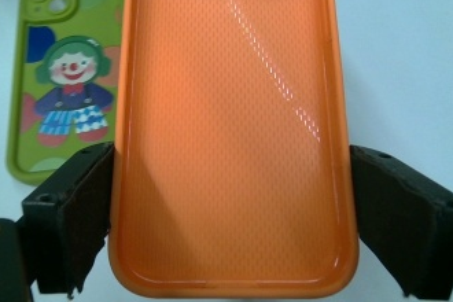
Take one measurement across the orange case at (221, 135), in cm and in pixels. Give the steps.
Physical size: about 6.5 cm
Endpoints: (117, 135), (346, 135)
Size in the image = 346 - 117 = 229 px
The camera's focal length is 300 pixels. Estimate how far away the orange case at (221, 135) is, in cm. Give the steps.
Depth = focal length * physical size / size in the image = 300 * 6.5 / 229 = 8.5 cm
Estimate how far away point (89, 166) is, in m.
0.07
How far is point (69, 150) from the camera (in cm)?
17.2
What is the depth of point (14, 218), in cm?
17.2
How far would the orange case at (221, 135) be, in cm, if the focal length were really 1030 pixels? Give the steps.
Depth = focal length * physical size / size in the image = 1030 * 6.5 / 229 = 29.2 cm
